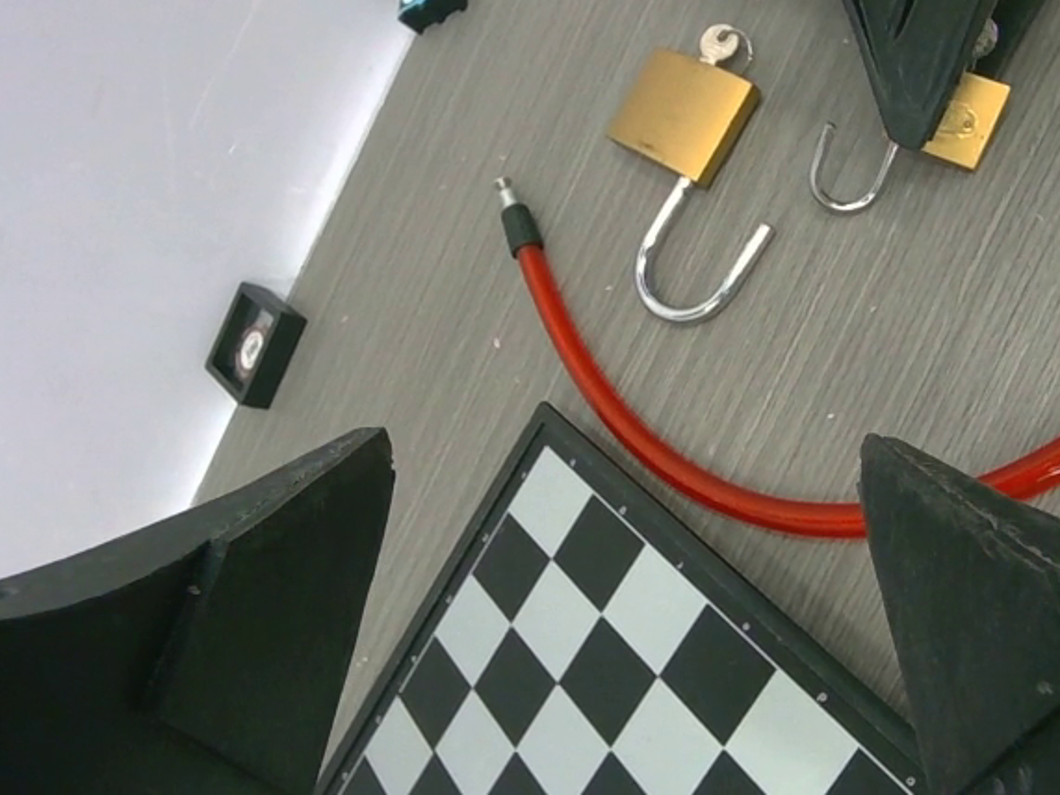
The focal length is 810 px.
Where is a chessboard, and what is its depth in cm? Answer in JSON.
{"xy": [602, 673], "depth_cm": 31.8}
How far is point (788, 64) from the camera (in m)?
0.36
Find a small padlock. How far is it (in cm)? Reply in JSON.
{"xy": [680, 121], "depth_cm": 37.0}
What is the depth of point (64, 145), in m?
0.46
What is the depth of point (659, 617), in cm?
31.0
